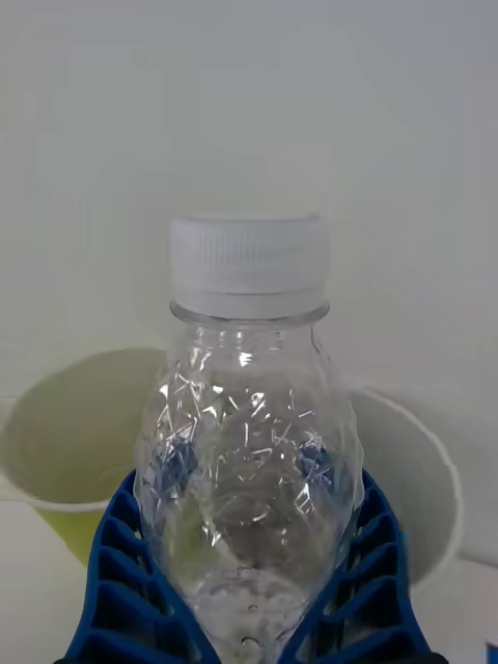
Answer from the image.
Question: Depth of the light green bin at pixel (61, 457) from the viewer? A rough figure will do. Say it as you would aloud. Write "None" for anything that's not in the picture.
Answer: forty-three centimetres

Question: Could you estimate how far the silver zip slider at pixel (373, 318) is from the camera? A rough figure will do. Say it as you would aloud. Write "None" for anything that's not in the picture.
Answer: None

